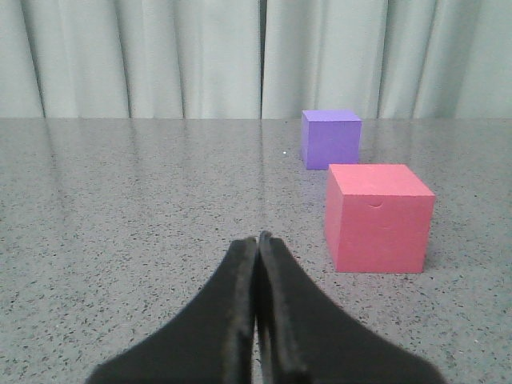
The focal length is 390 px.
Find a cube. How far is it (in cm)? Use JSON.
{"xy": [379, 206], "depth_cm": 25.7}
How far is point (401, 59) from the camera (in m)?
0.684
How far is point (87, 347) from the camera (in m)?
0.215
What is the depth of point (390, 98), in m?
0.712
